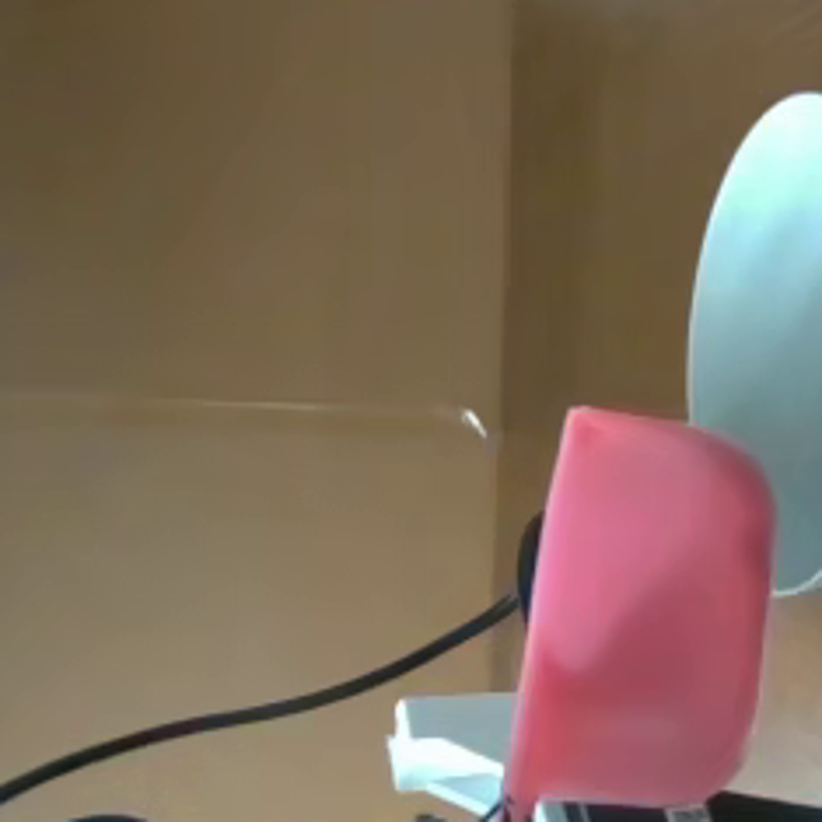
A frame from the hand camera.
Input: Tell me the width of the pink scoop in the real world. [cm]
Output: Looks like 2.1 cm.
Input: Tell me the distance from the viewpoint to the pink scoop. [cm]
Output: Roughly 10.3 cm from the viewpoint.
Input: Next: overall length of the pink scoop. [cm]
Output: Probably 3.6 cm.
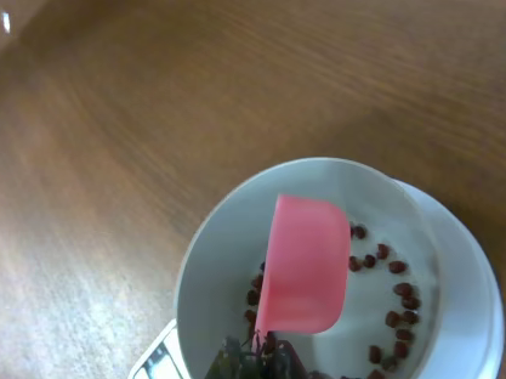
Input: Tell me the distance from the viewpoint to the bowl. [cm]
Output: Roughly 20.9 cm from the viewpoint.
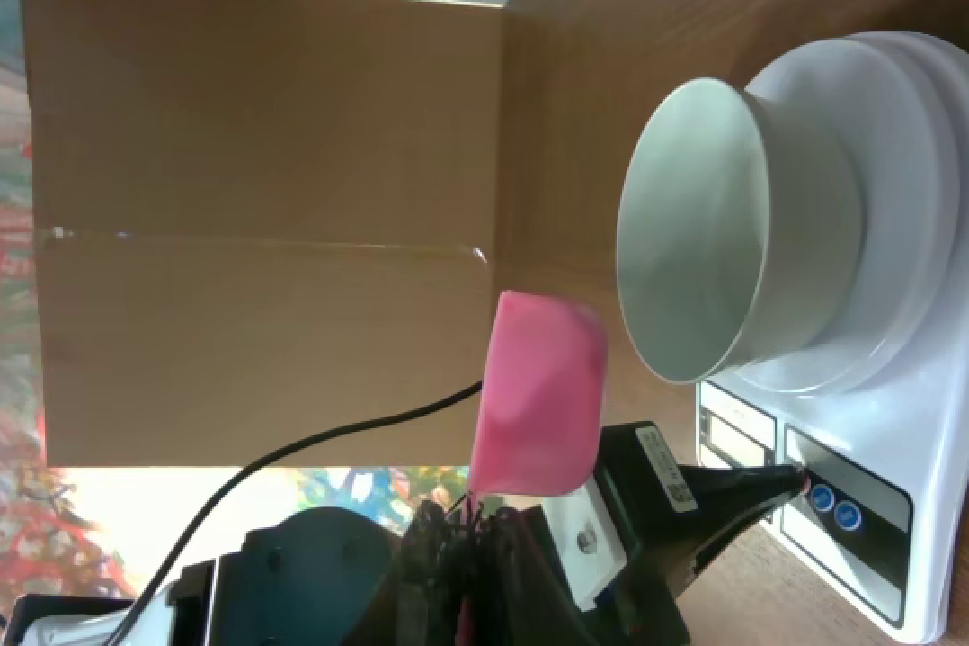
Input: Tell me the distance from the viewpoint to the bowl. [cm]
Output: Roughly 26.6 cm from the viewpoint.
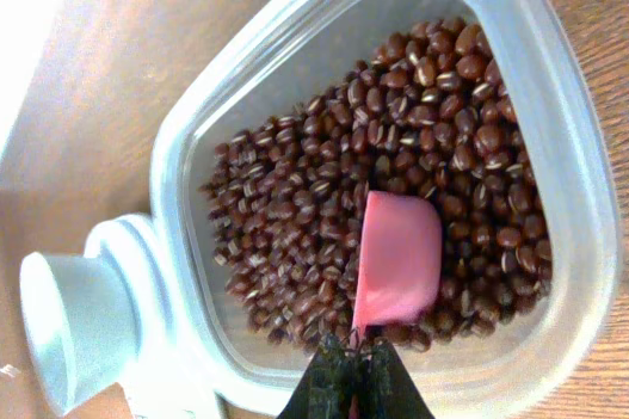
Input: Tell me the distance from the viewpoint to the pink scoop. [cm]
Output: Roughly 10.5 cm from the viewpoint.
